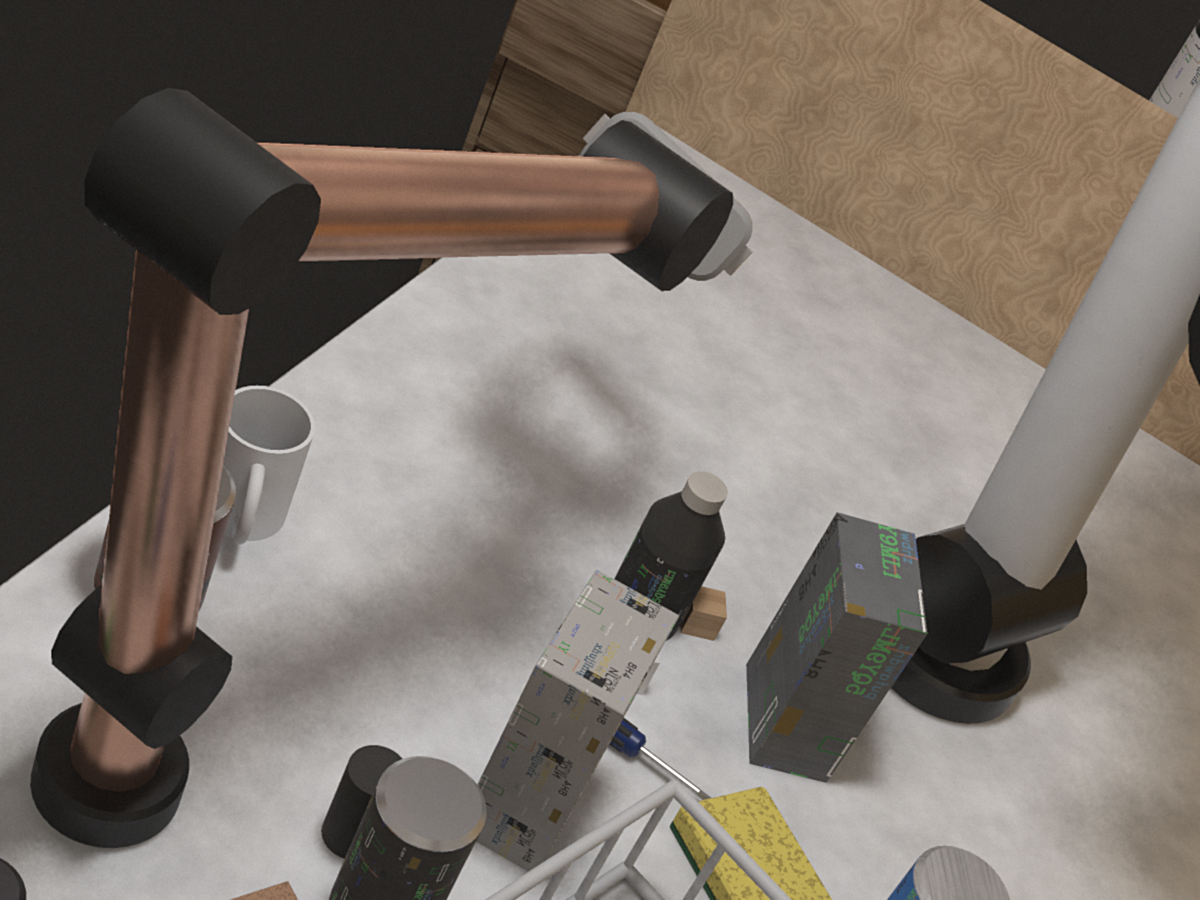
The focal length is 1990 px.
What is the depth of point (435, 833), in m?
1.128
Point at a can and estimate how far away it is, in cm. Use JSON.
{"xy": [413, 833], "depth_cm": 112.3}
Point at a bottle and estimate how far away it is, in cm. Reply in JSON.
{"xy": [677, 545], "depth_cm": 140.3}
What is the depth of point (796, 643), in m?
1.385
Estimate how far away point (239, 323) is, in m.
0.912
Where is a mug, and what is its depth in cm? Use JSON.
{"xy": [265, 468], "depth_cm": 135.8}
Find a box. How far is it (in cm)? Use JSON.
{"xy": [834, 647], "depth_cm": 133.1}
